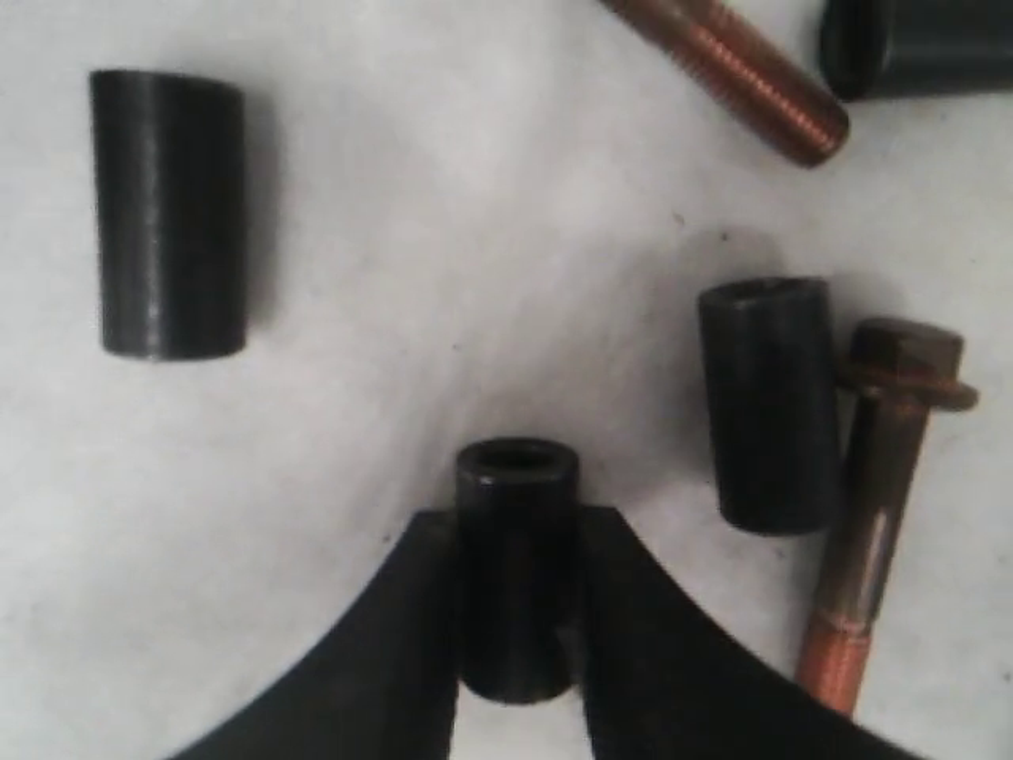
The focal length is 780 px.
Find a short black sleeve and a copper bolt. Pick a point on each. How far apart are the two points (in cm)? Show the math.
Short black sleeve: at (519, 589), depth ≈ 10.5 cm
Copper bolt: at (879, 507), depth ≈ 11.5 cm
Gap across the image ≈ 5.3 cm
Depth gap = 11.5 − 10.5 = 1.0 cm
Straight-line distance = √(gap across the image² + depth gap²) = √(5.3² + 1.0²) = 5.4 cm
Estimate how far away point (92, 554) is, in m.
0.123
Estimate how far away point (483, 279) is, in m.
0.117
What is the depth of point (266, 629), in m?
0.129
